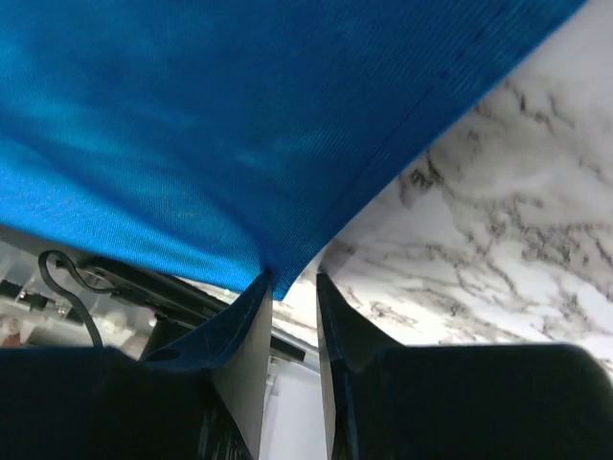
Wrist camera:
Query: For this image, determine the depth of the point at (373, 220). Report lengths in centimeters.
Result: 9.9 centimeters
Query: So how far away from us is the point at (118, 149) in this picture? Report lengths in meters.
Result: 0.101 meters
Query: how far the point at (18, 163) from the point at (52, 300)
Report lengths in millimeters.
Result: 719 millimeters
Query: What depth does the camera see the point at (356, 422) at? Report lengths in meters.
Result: 0.057 meters
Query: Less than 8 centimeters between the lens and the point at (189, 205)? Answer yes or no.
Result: no
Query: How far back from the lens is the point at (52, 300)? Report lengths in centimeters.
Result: 70.0 centimeters
